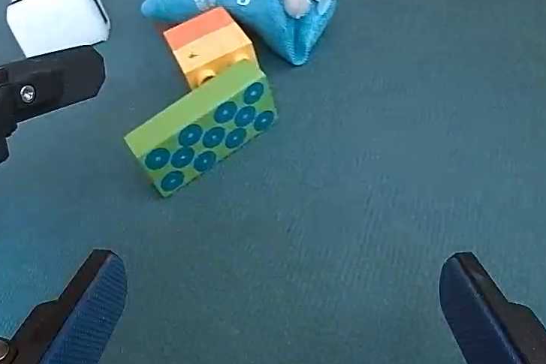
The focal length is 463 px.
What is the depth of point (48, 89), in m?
0.130
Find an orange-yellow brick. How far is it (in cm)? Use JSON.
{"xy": [208, 53], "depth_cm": 19.3}
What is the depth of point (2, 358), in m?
0.065
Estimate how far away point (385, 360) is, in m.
0.124
